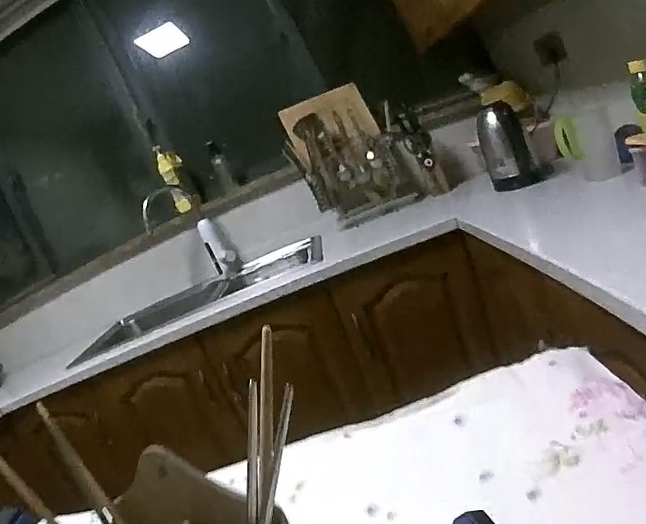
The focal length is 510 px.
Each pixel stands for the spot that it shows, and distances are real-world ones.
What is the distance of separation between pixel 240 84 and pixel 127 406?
124.7cm

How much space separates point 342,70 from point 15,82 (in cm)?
136.8

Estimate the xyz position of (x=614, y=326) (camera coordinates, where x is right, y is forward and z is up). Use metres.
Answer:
(0.363, 0.549, -0.059)

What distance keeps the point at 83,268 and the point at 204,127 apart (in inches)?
28.20

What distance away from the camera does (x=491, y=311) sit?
1246mm

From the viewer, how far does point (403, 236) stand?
1238 millimetres

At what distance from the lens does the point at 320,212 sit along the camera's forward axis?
1.61m

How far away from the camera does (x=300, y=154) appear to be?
5.163 feet

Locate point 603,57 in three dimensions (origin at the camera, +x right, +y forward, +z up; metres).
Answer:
(0.762, 1.131, 0.579)

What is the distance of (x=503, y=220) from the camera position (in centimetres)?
101.7

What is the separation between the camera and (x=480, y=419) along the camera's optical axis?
481 millimetres

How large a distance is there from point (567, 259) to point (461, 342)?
662 mm

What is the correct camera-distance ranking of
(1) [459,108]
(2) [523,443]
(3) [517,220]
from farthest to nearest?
(1) [459,108], (3) [517,220], (2) [523,443]

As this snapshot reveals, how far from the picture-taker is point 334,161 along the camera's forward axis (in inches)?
62.20

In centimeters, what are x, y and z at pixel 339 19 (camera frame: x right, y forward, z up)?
(9.5, 181.2, 94.9)

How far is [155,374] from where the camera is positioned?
1284 millimetres

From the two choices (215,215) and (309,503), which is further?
(215,215)

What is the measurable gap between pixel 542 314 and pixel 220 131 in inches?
55.66

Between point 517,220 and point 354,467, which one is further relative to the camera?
point 517,220

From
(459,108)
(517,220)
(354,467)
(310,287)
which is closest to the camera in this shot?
(354,467)

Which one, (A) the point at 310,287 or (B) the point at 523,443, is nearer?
(B) the point at 523,443

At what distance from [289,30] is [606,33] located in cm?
116.5

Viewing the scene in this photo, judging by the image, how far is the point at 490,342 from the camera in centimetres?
130.2
